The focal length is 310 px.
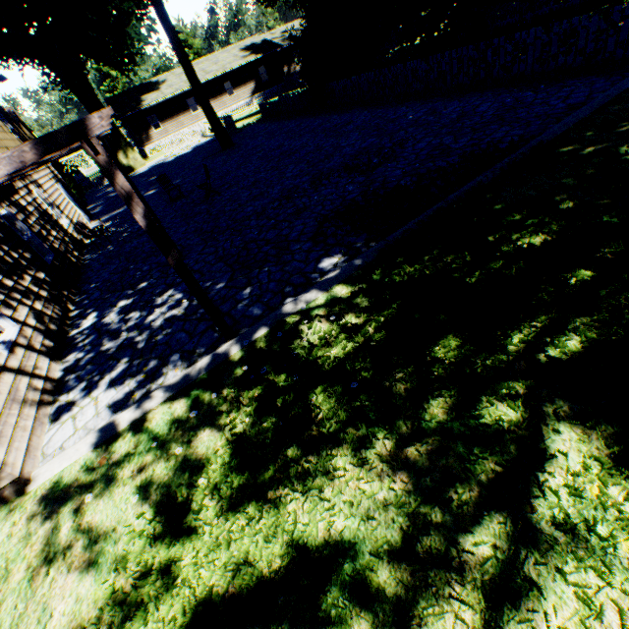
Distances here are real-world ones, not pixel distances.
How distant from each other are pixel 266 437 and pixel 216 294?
3.70 m

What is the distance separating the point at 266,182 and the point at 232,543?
11.1 metres

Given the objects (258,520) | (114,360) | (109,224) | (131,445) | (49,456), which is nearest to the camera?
(258,520)

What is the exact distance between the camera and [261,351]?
4605 mm

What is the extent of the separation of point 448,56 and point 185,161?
750 inches

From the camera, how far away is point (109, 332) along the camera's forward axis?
6.72 meters

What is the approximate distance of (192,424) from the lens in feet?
13.2

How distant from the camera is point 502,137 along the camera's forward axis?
738cm

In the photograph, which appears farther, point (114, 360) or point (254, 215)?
point (254, 215)

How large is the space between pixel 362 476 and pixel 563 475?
155cm

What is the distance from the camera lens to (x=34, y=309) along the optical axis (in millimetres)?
6820

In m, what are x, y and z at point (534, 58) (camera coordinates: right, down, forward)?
(6.60, -7.70, 9.45)

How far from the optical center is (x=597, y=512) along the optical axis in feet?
7.12

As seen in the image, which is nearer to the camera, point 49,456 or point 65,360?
point 49,456

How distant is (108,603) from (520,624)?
3225mm

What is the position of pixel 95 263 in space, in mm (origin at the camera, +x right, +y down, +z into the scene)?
(-7697, -1782, 11070)

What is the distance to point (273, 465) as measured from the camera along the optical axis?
319 centimetres

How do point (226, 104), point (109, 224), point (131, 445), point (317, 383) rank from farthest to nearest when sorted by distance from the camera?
point (226, 104)
point (109, 224)
point (131, 445)
point (317, 383)

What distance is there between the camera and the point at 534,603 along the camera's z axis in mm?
1962

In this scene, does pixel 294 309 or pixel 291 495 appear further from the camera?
pixel 294 309

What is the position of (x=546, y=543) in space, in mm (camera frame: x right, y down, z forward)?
(1581, 1561, 2139)

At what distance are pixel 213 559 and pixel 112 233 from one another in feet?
48.5

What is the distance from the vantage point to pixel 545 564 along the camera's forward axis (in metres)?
2.06
